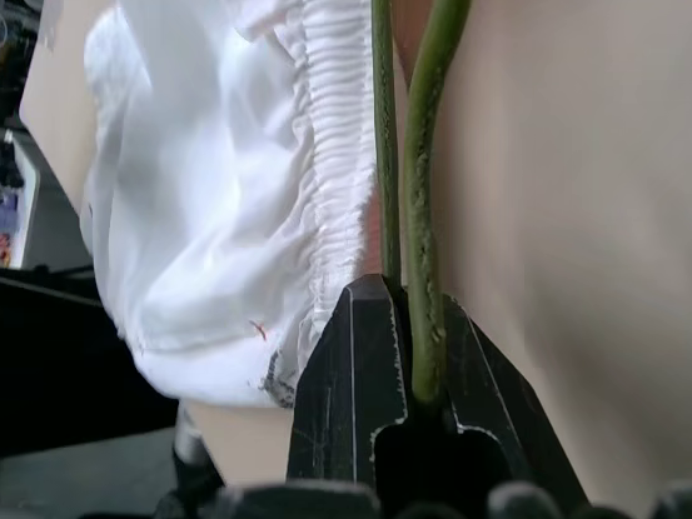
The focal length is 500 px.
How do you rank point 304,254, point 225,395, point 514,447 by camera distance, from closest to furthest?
point 514,447
point 304,254
point 225,395

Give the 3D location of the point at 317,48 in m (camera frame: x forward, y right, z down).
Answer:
(0.118, -0.007, -0.050)

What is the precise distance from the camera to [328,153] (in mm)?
121

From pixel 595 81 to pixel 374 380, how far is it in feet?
0.273

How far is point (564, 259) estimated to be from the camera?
107 mm

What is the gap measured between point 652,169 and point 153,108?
241 millimetres

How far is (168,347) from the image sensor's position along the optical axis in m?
0.230

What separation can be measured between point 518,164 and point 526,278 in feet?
0.088

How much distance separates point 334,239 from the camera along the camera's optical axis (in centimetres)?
12.4

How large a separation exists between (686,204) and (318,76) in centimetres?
8.3

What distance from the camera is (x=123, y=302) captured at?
0.941 feet

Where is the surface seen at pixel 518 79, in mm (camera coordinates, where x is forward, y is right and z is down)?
(115, 41, -42)

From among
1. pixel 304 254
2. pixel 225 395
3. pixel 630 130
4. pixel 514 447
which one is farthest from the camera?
pixel 225 395

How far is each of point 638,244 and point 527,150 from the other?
3.2 cm

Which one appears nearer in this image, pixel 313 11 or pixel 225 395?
pixel 313 11

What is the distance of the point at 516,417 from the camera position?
5.9 cm

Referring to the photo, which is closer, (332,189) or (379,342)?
(379,342)

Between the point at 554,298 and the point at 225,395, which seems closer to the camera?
the point at 554,298

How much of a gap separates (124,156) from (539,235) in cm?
25.9

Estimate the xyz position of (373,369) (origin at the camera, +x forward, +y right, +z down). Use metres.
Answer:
(0.062, 0.004, 0.014)

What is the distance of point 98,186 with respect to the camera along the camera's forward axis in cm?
32.9

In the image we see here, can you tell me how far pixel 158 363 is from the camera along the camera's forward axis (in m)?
0.235

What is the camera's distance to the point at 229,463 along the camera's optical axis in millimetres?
207
